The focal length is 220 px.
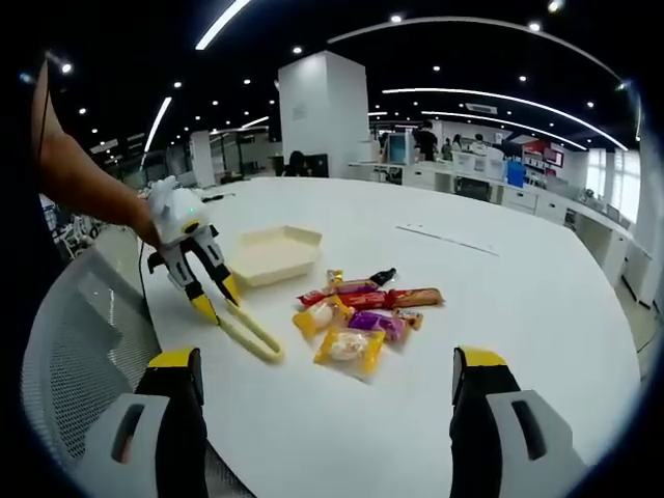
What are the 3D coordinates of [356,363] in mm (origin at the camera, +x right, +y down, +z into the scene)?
(31, 118, 215)

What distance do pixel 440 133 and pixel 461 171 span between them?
16.174 feet

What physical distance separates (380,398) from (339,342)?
76 millimetres

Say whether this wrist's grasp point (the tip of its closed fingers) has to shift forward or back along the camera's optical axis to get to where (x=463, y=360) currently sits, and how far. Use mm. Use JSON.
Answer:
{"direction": "back", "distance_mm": 48}

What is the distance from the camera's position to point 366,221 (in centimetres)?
61.5

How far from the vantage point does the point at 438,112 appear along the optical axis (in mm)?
4796

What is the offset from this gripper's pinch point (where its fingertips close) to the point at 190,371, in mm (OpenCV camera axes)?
(-72, -3, -55)

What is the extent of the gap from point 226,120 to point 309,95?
3861 mm

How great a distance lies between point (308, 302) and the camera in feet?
0.98

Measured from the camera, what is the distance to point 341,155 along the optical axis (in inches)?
114.40

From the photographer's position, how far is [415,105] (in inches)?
193.51

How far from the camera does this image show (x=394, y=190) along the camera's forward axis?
1.00m

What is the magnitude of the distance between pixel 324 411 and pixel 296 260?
0.29m

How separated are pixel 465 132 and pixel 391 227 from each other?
7081 millimetres

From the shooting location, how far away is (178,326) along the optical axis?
0.27m

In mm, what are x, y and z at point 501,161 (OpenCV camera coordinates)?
(1857, -992, 1627)

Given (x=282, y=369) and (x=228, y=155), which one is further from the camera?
(x=228, y=155)

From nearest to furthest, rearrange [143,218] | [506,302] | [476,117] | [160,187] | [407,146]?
1. [160,187]
2. [143,218]
3. [506,302]
4. [407,146]
5. [476,117]

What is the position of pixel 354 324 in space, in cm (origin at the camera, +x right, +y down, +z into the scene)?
(3.2, 8.4, 25.2)

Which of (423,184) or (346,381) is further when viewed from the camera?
(423,184)

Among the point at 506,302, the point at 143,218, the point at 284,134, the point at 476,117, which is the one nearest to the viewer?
the point at 143,218

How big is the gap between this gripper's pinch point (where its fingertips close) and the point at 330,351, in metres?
0.10

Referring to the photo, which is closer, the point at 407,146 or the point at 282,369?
the point at 282,369

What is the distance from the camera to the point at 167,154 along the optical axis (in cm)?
448.9

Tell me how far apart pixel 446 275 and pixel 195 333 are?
0.42 metres

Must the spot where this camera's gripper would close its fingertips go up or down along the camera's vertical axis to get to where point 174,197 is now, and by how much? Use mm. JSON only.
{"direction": "up", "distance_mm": 124}

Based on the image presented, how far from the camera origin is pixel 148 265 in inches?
9.56
